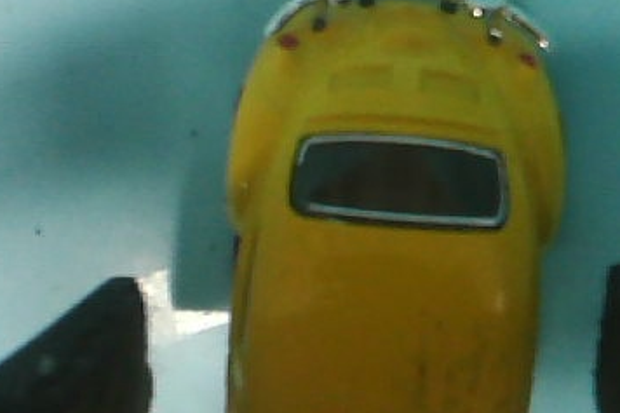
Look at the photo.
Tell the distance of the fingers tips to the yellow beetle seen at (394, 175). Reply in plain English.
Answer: The yellow beetle is 3.0 centimetres away.
